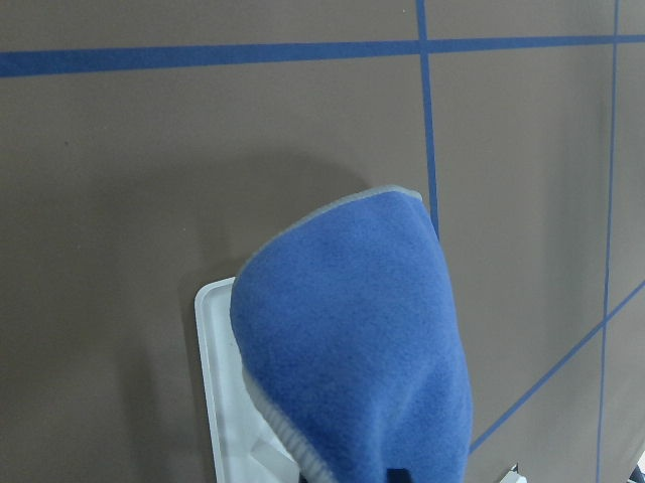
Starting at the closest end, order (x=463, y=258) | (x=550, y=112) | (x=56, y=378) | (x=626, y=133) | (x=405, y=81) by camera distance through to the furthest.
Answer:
(x=56, y=378), (x=405, y=81), (x=463, y=258), (x=550, y=112), (x=626, y=133)

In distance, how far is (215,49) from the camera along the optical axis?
25.4cm

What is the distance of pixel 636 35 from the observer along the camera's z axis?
64.4cm

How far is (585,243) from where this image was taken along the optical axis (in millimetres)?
617

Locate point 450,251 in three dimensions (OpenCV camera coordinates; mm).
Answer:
(115, 6, 422)

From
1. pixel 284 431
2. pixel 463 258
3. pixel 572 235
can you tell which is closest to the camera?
pixel 284 431

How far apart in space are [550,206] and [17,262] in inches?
20.45

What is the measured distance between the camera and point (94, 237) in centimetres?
22.7

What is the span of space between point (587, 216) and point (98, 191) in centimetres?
59.4

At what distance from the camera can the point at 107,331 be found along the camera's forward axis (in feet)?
0.778

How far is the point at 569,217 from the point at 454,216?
24.5 centimetres

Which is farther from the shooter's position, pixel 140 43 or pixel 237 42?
pixel 237 42

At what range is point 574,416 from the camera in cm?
67.9

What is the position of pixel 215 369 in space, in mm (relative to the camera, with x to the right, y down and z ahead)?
(-64, 75, 280)

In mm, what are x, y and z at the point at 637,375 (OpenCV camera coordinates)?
(581, 244, 862)

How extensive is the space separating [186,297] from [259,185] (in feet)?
0.257

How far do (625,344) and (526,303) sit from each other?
39.3cm

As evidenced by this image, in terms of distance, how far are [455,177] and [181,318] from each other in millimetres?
265

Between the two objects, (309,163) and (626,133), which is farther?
(626,133)

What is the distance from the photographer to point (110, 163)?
0.228 metres

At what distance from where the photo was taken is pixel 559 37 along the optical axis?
0.501 meters

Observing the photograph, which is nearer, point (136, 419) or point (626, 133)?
point (136, 419)

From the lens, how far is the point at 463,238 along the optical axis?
0.433 meters
